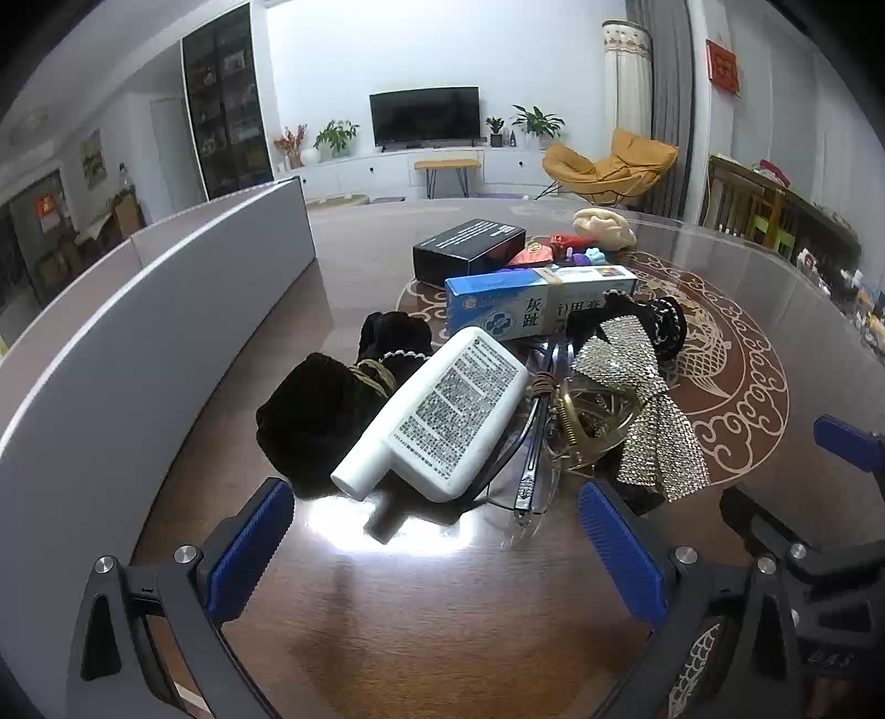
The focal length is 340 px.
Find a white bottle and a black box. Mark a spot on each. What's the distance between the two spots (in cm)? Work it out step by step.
White bottle: pixel (443, 415), depth ≈ 14.5 cm
Black box: pixel (468, 249), depth ≈ 26.7 cm
Offset across the image ≈ 12.5 cm
Depth offset = 26.7 - 14.5 = 12.2 cm
Total distance = √(offset across the image² + depth offset²) = √(12.5² + 12.2²) = 17.5 cm
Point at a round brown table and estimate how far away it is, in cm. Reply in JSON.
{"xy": [388, 609], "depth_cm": 11.2}
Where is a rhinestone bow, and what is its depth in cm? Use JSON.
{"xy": [656, 433], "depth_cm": 11.2}
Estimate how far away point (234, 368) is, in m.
0.227
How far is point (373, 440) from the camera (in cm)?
12.9
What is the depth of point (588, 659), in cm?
8.8
